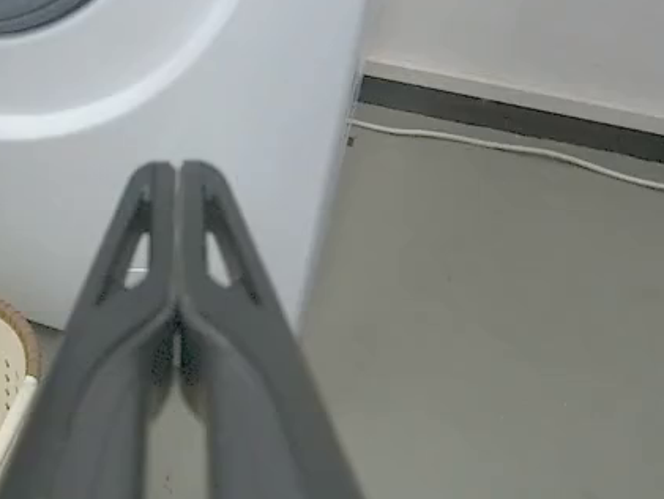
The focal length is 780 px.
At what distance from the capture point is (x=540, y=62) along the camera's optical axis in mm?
1019

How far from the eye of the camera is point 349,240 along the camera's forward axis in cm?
89.6

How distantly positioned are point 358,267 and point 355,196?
11.8 cm

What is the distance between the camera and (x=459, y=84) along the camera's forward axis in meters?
1.047

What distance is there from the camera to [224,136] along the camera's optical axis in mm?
508

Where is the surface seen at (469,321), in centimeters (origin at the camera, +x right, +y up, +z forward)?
(13.3, -6.8, 84.3)

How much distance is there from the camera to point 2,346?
0.554 m

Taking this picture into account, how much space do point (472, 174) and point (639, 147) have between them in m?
0.221

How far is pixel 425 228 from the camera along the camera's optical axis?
93.7 cm

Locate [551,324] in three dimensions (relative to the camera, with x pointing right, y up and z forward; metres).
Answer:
(0.213, -0.070, 0.856)

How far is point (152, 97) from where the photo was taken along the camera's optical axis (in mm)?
497

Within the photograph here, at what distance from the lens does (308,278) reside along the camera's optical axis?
0.588m

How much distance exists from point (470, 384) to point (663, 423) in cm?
16.7

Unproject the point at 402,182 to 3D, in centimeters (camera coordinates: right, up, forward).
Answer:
(8.5, 8.5, 99.4)

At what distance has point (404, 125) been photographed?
107.1 centimetres
